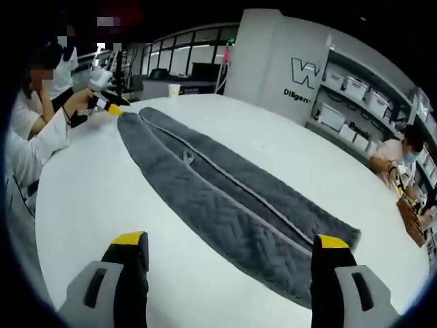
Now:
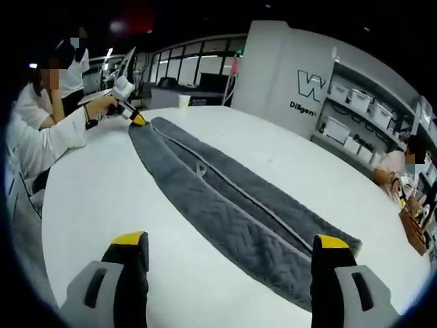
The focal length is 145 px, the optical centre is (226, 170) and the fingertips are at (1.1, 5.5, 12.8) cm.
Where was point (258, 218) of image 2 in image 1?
[249, 207]
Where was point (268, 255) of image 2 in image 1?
[259, 247]
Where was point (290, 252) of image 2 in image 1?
[285, 243]
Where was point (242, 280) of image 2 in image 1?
[234, 276]
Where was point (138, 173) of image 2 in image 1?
[126, 166]
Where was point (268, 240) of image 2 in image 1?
[260, 230]
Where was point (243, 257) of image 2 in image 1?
[233, 250]
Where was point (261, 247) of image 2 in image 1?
[252, 238]
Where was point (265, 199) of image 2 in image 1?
[257, 186]
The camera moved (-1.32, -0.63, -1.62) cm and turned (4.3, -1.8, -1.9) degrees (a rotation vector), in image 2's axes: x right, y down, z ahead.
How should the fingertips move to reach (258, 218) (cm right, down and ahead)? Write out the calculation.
In image 1: (249, 207)
Lens distortion: small
Corrected for the turn = (249, 207) rotated by (-4.3, 1.8, 1.9) degrees = (253, 220)
Shift in x = 253 − 258 = -5 px, too small to triangulate
Depth by eye ≈ 22.9 cm
Right of the camera ≈ 5.2 cm
Down from the camera ≈ 8.1 cm
From the fingertips = (right, down, depth) − fingertips = (5.2, 8.1, 22.9) − (1.1, 5.5, 12.8) = (4.1, 2.6, 10.1) cm
Would the fingertips close on that exact spot? no
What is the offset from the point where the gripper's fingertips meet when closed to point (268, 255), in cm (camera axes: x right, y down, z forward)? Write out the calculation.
In image 1: (259, 247)
Lens distortion: too large to triangulate
Depth by eye ≈ 17.2 cm
Right of the camera ≈ 5.8 cm
Down from the camera ≈ 11.9 cm
From the fingertips = (right, down, depth) − fingertips = (5.8, 11.9, 17.2) − (1.1, 5.5, 12.8) = (4.7, 6.4, 4.4) cm
Would the fingertips close on that exact spot? no
